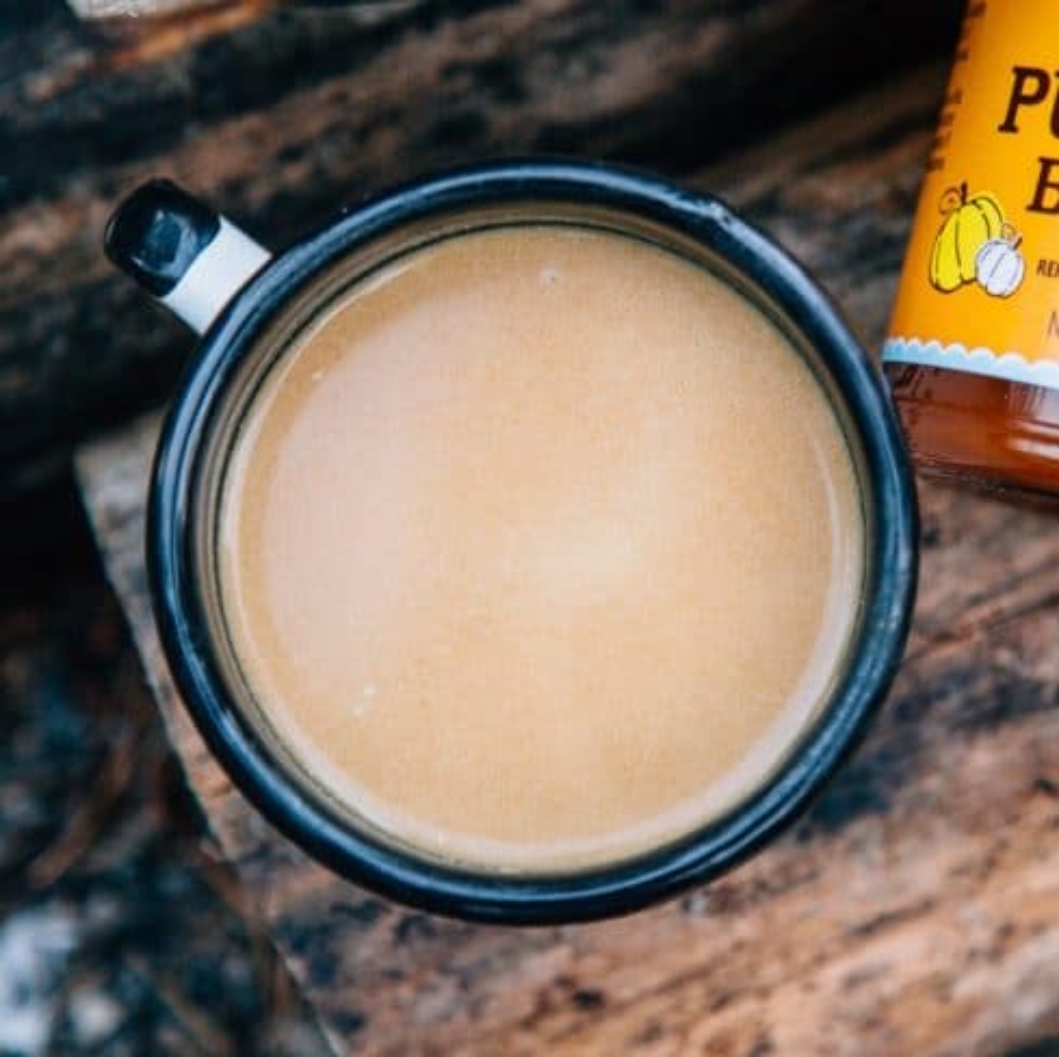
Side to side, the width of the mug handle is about 1.2 cm.
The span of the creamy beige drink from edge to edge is 7.7 cm.
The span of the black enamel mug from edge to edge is 8.8 cm.
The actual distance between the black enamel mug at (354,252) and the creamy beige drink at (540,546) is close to 4.3 cm.
